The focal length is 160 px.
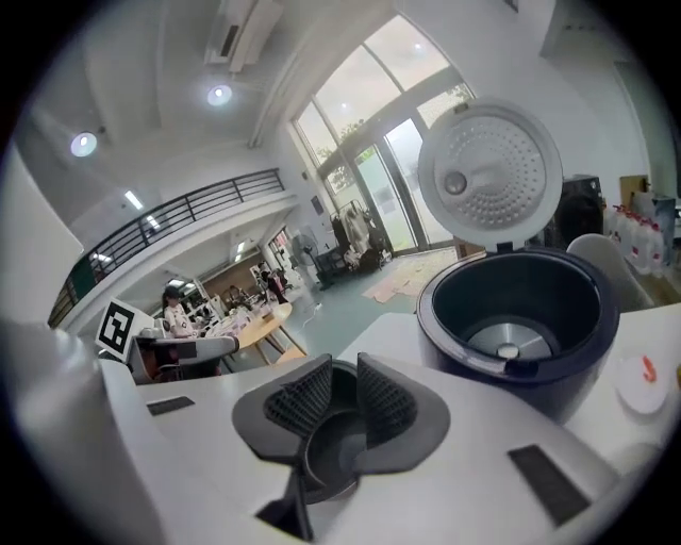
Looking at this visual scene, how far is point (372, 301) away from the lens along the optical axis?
2398mm

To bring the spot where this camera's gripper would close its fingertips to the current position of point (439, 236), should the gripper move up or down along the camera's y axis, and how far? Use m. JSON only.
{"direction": "up", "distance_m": 0.813}

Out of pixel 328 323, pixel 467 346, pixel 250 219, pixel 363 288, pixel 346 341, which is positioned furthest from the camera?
pixel 250 219

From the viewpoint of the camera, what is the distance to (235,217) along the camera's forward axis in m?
3.587

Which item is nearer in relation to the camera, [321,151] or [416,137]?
[416,137]

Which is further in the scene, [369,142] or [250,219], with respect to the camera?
[250,219]

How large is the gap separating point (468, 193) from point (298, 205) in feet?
16.665

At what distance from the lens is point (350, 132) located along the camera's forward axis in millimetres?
2822

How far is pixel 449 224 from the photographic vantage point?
0.314 meters

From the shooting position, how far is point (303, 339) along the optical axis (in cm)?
237.3

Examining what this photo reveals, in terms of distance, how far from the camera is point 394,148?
99.01 inches

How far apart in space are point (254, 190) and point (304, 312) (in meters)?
3.764

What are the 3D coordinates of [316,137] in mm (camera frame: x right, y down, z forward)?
(-702, -3541, 3378)

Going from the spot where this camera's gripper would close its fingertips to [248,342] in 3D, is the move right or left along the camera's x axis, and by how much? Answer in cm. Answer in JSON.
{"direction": "left", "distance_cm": 73.0}

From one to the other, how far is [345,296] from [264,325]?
78.39 inches

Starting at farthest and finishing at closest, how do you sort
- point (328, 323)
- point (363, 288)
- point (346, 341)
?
1. point (363, 288)
2. point (328, 323)
3. point (346, 341)

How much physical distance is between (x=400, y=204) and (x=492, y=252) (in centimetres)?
326.0

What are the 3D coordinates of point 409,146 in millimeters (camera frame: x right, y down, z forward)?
(1169, -2330, 2334)

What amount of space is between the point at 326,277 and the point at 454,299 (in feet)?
14.979

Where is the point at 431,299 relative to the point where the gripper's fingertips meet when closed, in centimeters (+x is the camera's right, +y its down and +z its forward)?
(14.4, -1.6, 12.8)

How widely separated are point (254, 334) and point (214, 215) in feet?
12.268

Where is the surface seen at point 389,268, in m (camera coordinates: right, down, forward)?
(0.938, -0.148, 3.230)

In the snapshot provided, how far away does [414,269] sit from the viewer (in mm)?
2654

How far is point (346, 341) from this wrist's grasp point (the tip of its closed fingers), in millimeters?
1905

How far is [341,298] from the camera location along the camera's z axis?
309.6cm

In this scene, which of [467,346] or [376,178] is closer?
[467,346]

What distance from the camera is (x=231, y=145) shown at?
349.7 cm
